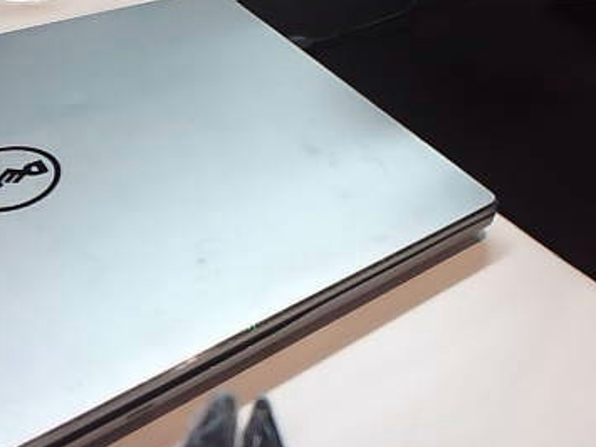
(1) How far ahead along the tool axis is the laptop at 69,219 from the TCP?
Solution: 6.5 in
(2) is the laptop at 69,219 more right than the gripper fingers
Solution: No
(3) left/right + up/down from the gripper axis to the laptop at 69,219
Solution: Left 3.3 in and down 3.6 in
